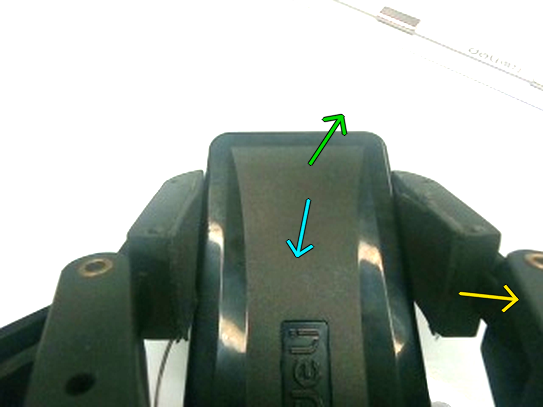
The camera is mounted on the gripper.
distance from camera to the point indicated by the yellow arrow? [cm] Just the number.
6.2
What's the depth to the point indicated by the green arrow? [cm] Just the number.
14.4
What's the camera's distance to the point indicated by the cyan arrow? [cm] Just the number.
7.8
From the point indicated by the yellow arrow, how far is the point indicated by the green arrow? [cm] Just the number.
9.7
